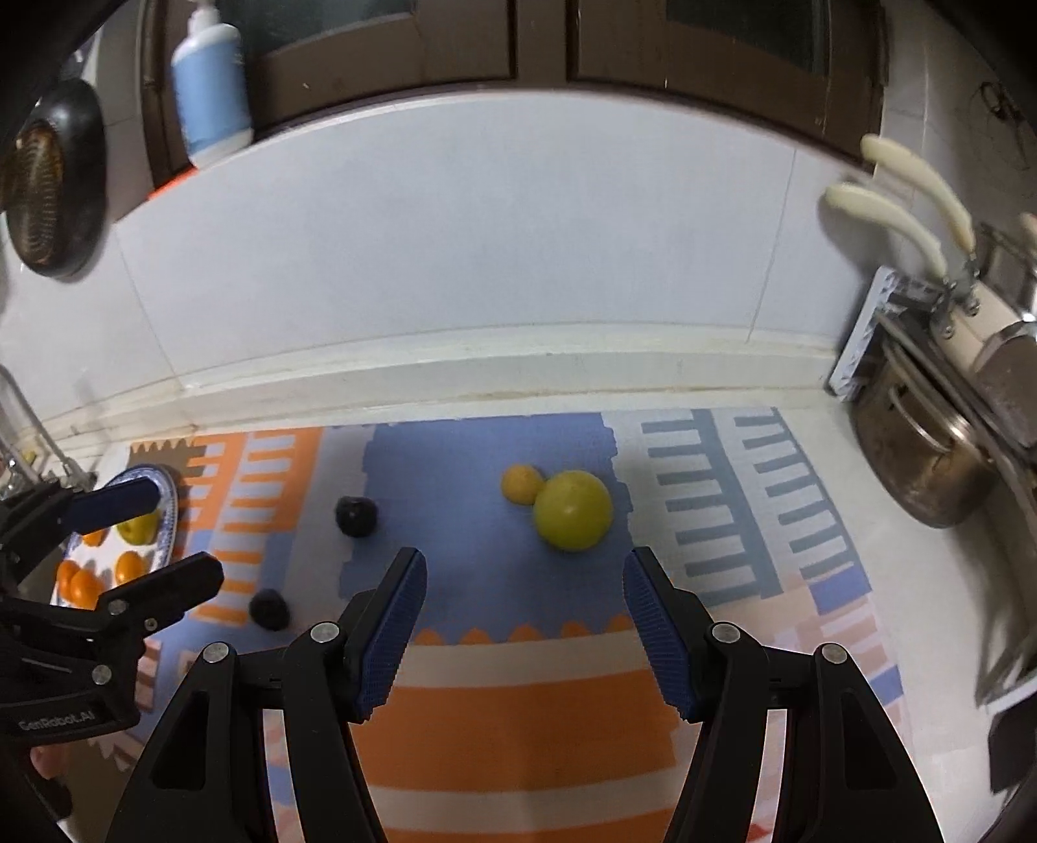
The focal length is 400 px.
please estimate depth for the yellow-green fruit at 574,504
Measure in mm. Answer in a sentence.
Relative to the camera, the yellow-green fruit at 574,504 sits at a depth of 226 millimeters.
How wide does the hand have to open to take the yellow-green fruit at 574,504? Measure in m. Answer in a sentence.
The real width of the yellow-green fruit at 574,504 is roughly 0.046 meters.
